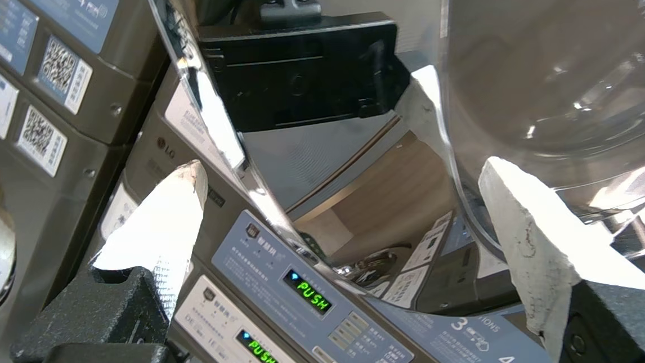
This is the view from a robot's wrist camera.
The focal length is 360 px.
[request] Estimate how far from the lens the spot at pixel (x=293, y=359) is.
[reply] 19.4 in.
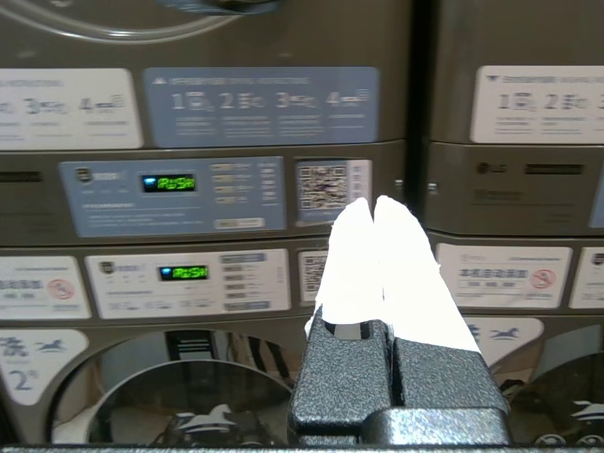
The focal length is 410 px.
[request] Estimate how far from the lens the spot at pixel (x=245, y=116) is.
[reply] 20.2 in.
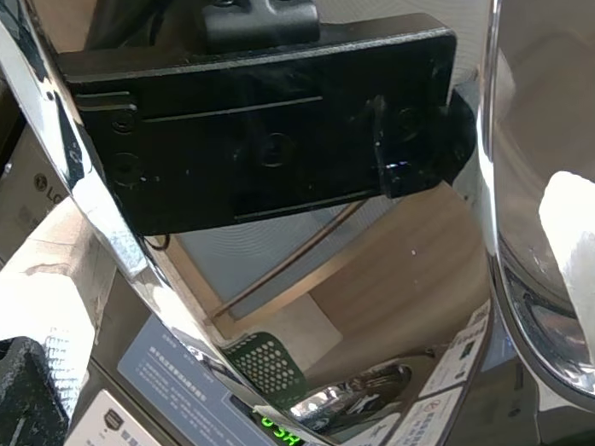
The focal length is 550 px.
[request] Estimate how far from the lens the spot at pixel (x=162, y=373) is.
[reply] 18.8 in.
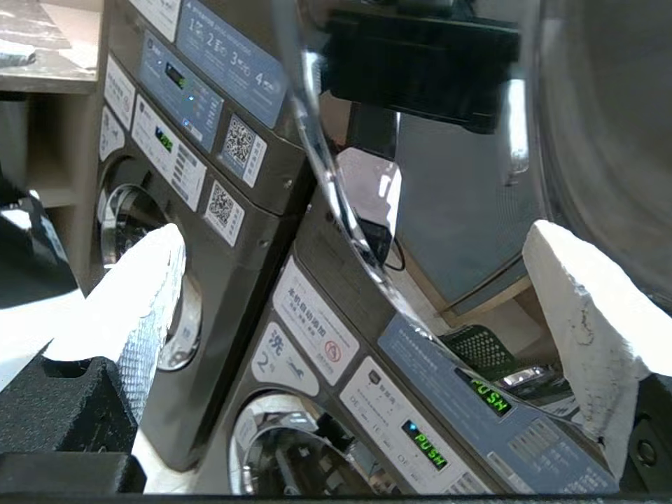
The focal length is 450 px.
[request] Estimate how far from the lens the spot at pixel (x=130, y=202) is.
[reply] 43.6 in.
